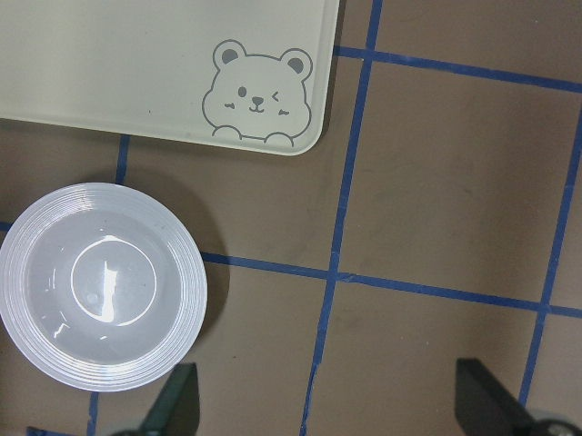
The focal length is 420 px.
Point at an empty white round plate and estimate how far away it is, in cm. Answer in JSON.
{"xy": [99, 286], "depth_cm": 46.1}
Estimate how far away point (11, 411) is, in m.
0.48
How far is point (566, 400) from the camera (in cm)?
48.0
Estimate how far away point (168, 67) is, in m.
0.44
